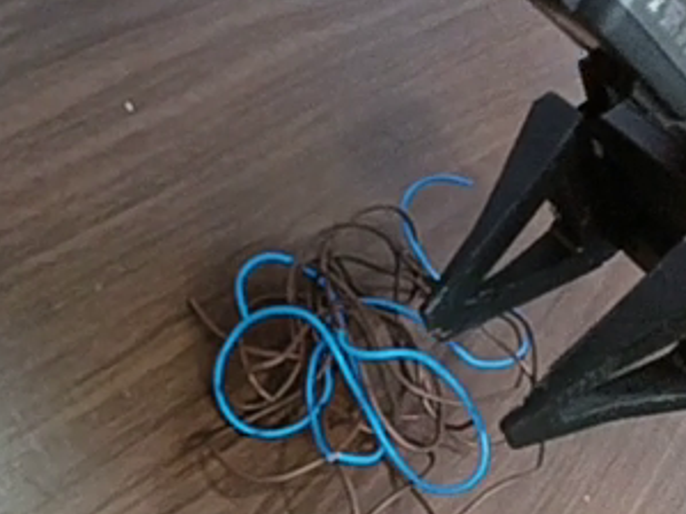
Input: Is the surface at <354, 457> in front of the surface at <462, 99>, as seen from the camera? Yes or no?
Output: Yes.
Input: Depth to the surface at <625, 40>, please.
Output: About 0.141 m.
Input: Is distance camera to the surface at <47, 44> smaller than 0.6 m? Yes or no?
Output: Yes.
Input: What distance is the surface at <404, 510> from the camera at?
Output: Roughly 0.261 m.
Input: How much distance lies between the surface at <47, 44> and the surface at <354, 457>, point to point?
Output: roughly 0.180 m
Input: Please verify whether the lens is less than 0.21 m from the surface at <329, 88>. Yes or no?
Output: No.
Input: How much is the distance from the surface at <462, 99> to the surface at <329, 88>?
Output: About 0.089 m.
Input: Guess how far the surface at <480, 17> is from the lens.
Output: The camera is 0.443 m from the surface at <480, 17>.
